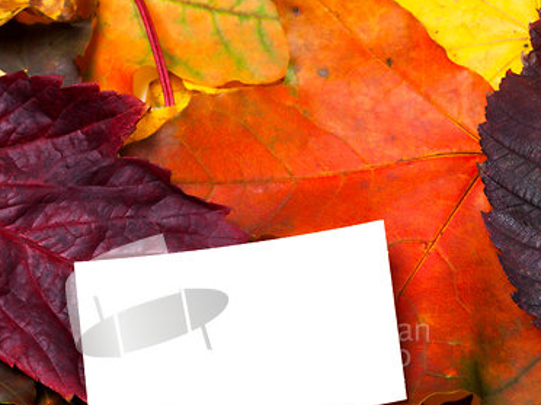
[request] How much distance separates the camera from the blank business card seen at (240, 334)? (Unit: inches)
[reply] 11.6 inches
[request] Depth estimate for the point at (409, 270), please. (Unit: inches)
[reply] 11.4 inches
[request] What distance is the point at (32, 389) from the camera at? (Unit: inches)
[reply] 11.9 inches
[request] In this photo, does the point at (182, 70) lie less than 20 inches from the point the shot was taken from? Yes or no?
[reply] Yes
[request] What distance separates the point at (349, 349) from the camera? (Unit: inches)
[reply] 11.6 inches
[request] From the point at (32, 389), how far is the blank business card seen at (240, 334)? (Unit: inches)
[reply] 2.5 inches
[request] Estimate the true distance between the point at (409, 270) and the point at (182, 70). (Unit: inches)
[reply] 3.7 inches
